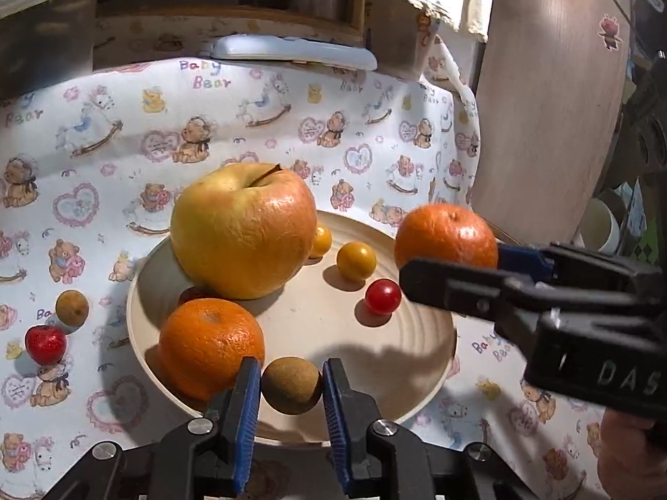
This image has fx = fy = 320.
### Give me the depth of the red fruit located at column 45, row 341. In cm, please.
13.8 cm

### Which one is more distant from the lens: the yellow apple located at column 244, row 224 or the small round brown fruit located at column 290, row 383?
the yellow apple

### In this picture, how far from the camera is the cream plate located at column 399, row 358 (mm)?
175 mm

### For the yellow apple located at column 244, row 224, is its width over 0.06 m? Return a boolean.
true

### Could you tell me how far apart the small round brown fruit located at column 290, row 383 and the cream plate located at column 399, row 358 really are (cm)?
9.0 cm

